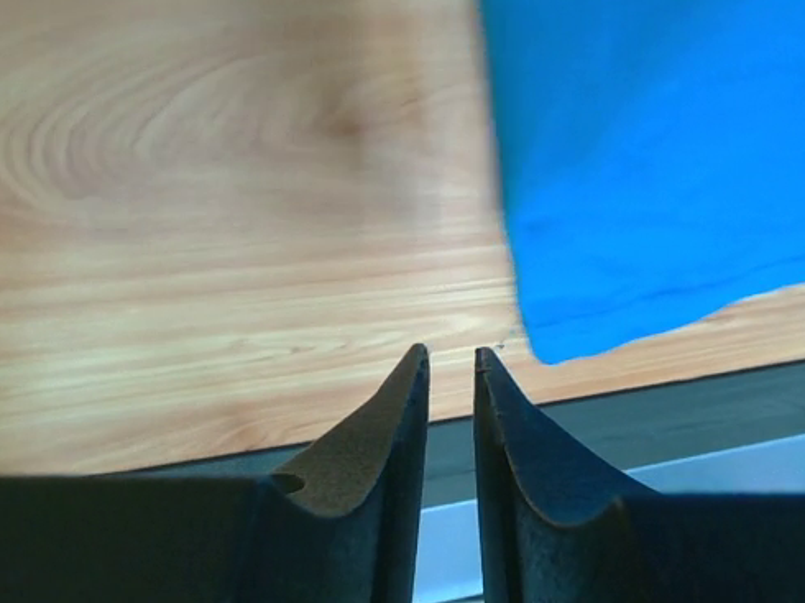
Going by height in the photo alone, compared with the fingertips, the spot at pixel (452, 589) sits lower.
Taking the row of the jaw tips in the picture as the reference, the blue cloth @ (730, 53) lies above it.
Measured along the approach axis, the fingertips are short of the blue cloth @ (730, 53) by 38 mm.
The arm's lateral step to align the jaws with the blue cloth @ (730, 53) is 57 mm right.
